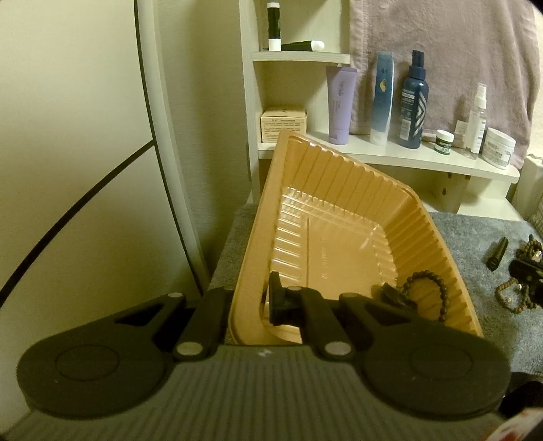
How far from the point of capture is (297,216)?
0.275 m

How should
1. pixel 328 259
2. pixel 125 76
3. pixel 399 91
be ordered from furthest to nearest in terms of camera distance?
pixel 399 91, pixel 125 76, pixel 328 259

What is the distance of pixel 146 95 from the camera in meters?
0.331

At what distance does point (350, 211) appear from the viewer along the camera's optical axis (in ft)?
1.062

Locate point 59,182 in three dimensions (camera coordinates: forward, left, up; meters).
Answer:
(0.201, 0.219, 0.033)

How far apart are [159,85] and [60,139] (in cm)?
19.0

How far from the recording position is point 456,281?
0.182 meters

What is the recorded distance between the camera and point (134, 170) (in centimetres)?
33.4

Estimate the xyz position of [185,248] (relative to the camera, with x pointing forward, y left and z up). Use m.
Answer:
(0.511, 0.170, -0.074)

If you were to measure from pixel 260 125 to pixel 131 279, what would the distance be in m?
0.293

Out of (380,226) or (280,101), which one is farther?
(280,101)

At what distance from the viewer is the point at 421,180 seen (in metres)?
0.401

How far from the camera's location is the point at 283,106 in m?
0.370

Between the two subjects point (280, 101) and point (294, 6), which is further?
point (280, 101)

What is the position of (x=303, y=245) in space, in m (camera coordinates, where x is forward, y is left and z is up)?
(0.242, -0.037, -0.031)

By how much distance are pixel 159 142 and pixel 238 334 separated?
380 millimetres

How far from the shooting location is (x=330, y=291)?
211 millimetres

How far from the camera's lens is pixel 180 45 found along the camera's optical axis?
32.6cm

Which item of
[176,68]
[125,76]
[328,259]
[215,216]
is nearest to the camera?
[328,259]

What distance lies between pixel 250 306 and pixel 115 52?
35.1 cm

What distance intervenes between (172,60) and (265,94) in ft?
0.559

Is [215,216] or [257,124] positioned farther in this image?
[215,216]

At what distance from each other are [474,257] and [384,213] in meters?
0.158
